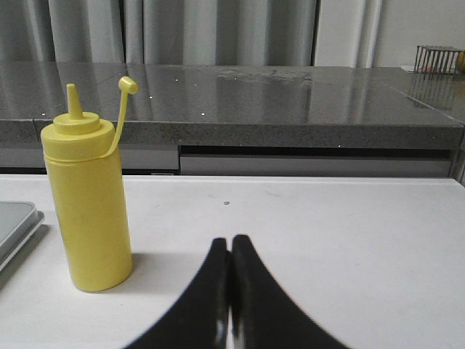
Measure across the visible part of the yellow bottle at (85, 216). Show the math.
True size ~ 17.5 cm
Edges: (83, 289), (89, 113)
Size in the image = sqrt((89 - 83)**2 + (289 - 113)**2) = 176 px
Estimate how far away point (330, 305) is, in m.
0.350
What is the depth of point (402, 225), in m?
0.483
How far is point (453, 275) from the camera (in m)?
0.393
